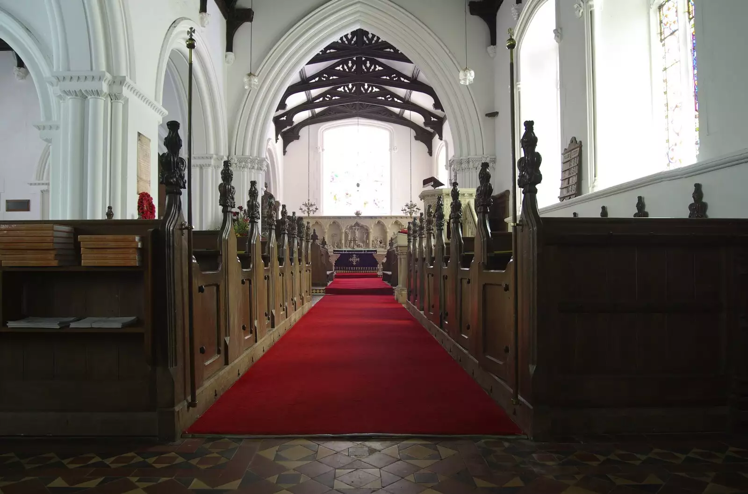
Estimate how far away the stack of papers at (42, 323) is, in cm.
213.3
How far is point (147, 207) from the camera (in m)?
6.25
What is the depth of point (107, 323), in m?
2.16
